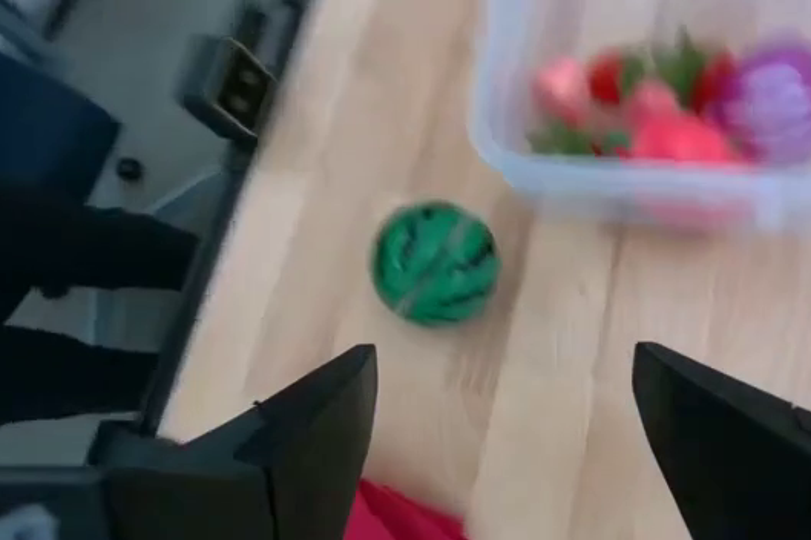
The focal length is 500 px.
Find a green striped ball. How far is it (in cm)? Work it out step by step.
Pixel: (434, 264)
Edge pixels: (371, 263), (499, 263)
Size in pixels = 499 - 371 = 128 px
Real size: about 5.8 cm
Distance = focal length * real size / size in pixels = 500 * 5.8 / 128 = 22.7 cm
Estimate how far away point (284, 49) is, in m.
0.34
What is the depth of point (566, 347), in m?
0.25
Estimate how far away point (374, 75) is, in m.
0.32
